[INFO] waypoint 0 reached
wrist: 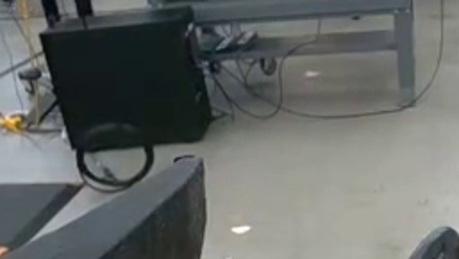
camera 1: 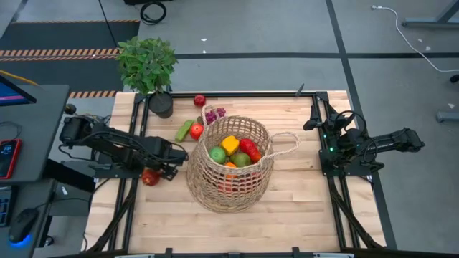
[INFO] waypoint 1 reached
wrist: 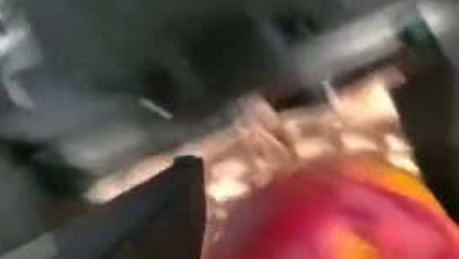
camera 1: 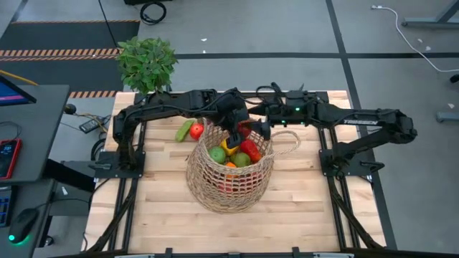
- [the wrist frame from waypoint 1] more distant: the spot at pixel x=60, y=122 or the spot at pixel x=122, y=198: the spot at pixel x=60, y=122
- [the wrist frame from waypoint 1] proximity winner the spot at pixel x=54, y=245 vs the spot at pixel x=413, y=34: the spot at pixel x=54, y=245
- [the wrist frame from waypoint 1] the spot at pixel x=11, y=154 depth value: 0.14 m
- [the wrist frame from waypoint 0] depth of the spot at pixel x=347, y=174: 2.21 m
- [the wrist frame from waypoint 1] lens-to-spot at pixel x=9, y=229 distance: 0.13 m
